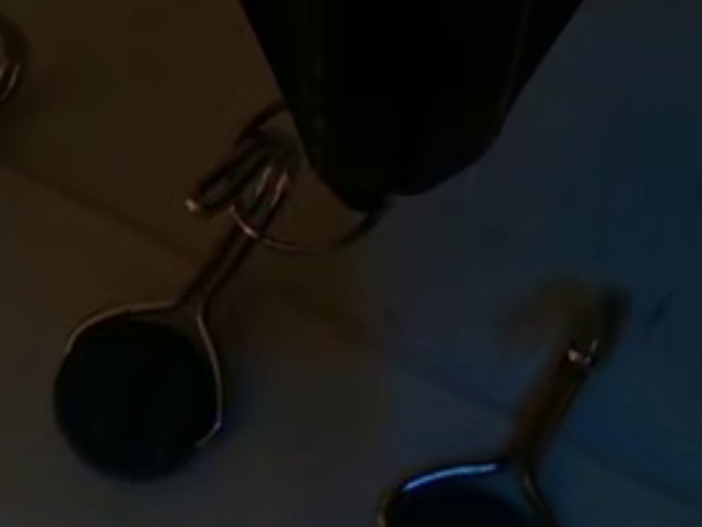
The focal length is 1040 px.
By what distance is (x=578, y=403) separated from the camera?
0.138m

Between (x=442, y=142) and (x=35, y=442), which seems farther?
(x=35, y=442)

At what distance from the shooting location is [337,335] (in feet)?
0.459

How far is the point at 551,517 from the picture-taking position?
13.2 centimetres

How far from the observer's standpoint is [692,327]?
14.1 cm

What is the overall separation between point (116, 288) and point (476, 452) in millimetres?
54

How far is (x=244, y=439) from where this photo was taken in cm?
13.6

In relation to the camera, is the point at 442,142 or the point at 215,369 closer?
the point at 442,142

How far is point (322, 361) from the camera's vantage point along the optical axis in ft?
0.455

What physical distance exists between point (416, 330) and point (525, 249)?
19 mm

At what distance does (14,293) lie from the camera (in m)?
0.143

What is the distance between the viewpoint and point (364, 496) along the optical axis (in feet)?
0.438

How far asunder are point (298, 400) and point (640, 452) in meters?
0.045

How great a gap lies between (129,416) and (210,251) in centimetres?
2.5

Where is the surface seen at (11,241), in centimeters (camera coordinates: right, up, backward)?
(-4.8, 0.3, -14.5)

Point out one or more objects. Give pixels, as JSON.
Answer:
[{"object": "hook", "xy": [233, 225]}, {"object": "key ring", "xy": [277, 189]}]

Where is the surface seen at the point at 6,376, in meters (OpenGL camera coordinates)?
(-0.047, -0.016, -0.140)
